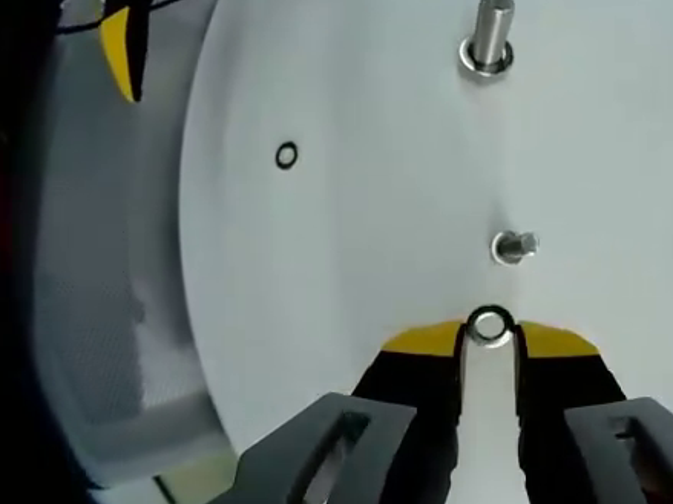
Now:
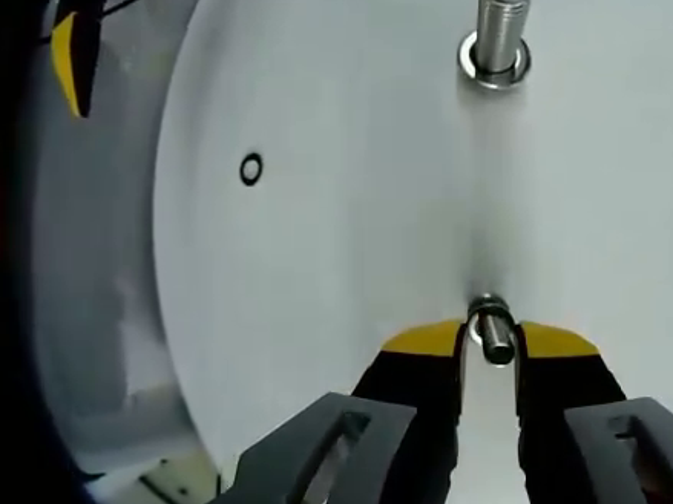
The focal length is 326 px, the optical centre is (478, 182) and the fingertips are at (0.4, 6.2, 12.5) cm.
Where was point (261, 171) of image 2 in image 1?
[296, 157]
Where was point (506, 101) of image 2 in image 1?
[496, 89]
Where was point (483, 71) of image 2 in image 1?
[479, 63]
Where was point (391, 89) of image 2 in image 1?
[404, 84]
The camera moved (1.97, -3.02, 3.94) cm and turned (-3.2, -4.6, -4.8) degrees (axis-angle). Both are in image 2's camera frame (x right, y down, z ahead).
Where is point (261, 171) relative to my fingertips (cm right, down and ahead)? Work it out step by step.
In image 1: (296, 157)
Lens distortion: too large to triangulate
Depth ≈ 15.3 cm
Right of the camera ≈ -12.1 cm
Down from the camera ≈ -0.6 cm
Offset = (right, down, depth) - fingertips = (-12.1, -0.6, 15.3) - (0.4, 6.2, 12.5) = (-12.5, -6.8, 2.8) cm
Between the fingers? no
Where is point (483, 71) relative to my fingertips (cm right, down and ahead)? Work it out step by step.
In image 1: (479, 63)
Lens distortion: small
Without the rotation = (479, 63) rotated by (3.2, 4.6, 4.8) degrees = (517, 43)
Parallax in x = 517 - 483 = 34 px
Pixels from centre = 517 - 478 = 39 px
Depth = (focal length · move right - pixels from centre · move ahead) / parallax = (326 · 1.97 - 39 · 3.94) / 34 = (642.22 - 153.66) / 34 = 488.56 / 34 = 14.4 cm
Right of the camera ≈ 0.3 cm
Down from the camera ≈ -5.1 cm
Offset = (right, down, depth) - fingertips = (0.3, -5.1, 14.4) - (0.4, 6.2, 12.5) = (-0.1, -11.3, 1.9) cm
Between the fingers? no
